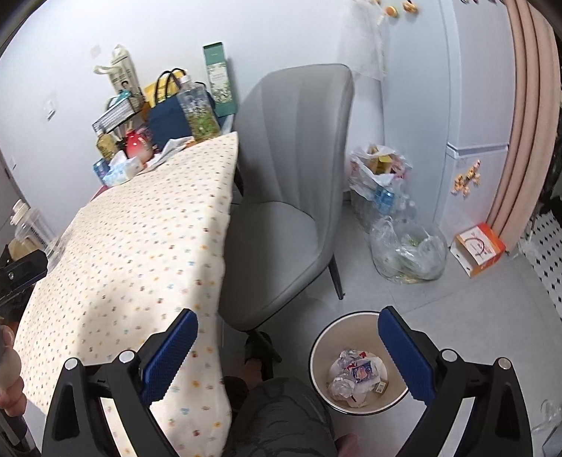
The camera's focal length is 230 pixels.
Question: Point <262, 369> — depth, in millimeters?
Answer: 753 mm.

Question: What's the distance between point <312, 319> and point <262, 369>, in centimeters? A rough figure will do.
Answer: 31 cm.

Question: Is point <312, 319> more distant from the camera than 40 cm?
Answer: Yes.

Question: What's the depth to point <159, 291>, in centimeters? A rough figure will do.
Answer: 24 cm.

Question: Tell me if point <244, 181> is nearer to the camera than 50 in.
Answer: Yes.

